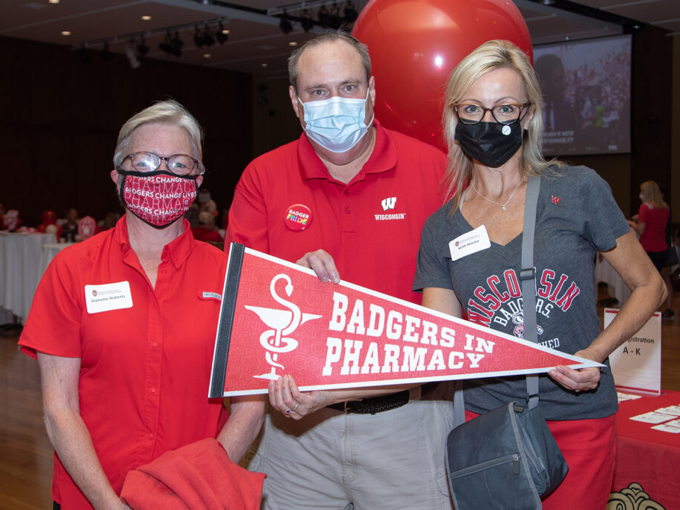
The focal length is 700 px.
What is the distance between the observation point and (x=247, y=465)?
2003 mm

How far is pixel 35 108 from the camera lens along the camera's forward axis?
48.3 feet

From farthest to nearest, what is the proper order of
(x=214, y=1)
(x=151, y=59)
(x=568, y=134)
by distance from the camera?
(x=151, y=59) > (x=568, y=134) > (x=214, y=1)

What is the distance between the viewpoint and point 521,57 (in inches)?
65.8

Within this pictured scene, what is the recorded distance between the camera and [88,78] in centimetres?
1534

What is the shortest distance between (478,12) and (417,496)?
1642 millimetres

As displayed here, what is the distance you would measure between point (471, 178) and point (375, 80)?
3.03 feet

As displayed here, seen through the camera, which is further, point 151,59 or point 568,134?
point 151,59

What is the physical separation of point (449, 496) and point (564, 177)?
85cm

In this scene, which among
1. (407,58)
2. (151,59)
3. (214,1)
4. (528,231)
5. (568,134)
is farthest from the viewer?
(151,59)

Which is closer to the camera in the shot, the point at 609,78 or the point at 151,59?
the point at 609,78

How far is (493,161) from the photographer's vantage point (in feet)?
5.55

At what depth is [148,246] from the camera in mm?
1607

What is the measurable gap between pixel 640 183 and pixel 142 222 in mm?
13434

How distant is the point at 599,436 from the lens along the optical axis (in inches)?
62.2

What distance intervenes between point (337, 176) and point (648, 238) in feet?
25.0

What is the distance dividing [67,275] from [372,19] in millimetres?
1602

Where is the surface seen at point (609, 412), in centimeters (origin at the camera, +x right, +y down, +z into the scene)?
(61, 36, 160)

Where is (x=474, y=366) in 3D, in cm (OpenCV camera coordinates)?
(30, 25, 155)

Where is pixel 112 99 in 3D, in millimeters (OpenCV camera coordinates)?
(-5127, -3497, 15789)

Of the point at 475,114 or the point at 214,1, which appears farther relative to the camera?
the point at 214,1

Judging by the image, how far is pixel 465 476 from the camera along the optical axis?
1563 mm

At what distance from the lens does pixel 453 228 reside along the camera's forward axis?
1.68 m
